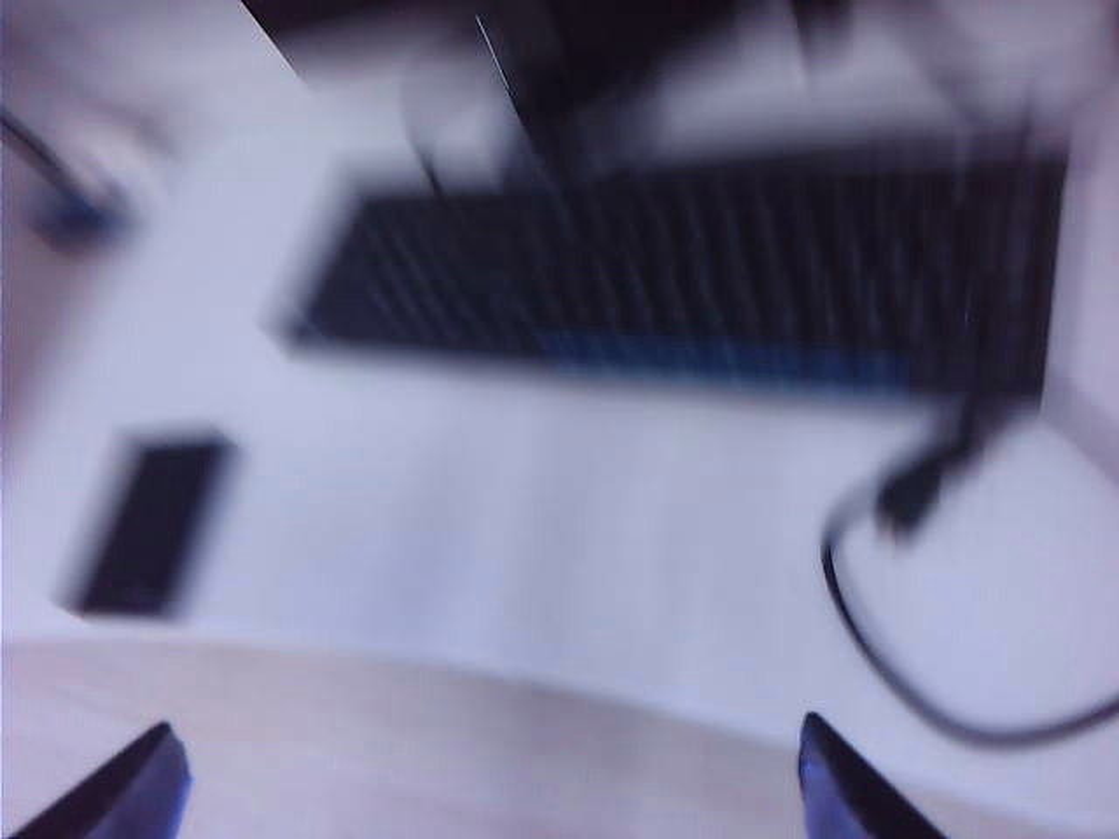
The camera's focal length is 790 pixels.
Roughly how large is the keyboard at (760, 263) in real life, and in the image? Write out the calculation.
Real size ≈ 43.0 cm
Opposite edges: (336, 248), (1052, 275)
Size in pixels = √((1052 − 336)² + (275 − 248)²) = 717 px
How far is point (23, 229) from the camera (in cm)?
82.9
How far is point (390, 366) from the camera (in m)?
0.511
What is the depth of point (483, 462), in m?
0.447
